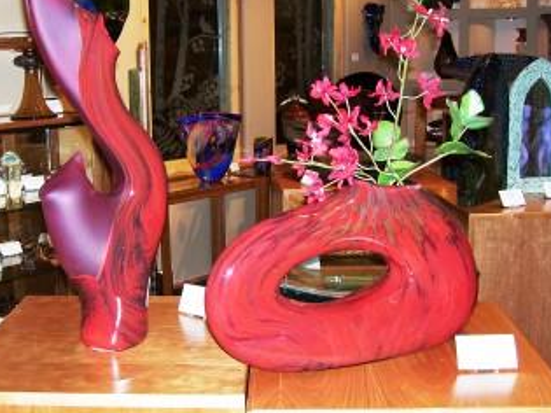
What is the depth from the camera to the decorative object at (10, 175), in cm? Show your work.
Edge pixels: (10, 150), (14, 207)
Real size across the line of sight ≈ 20.7 cm
Size in the image = sqrt((14 - 10)^2 + (207 - 150)^2) = 57 px
Focal length ≈ 770 px
Depth = focal length * real size / size in the image = 770 * 20.7 / 57 = 279.6 cm
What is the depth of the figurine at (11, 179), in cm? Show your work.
Edge pixels: (10, 150), (14, 207)
Real size across the line of sight ≈ 20.7 cm
Size in the image = sqrt((14 - 10)^2 + (207 - 150)^2) = 57 px
Depth = focal length * real size / size in the image = 770 * 20.7 / 57 = 279.6 cm
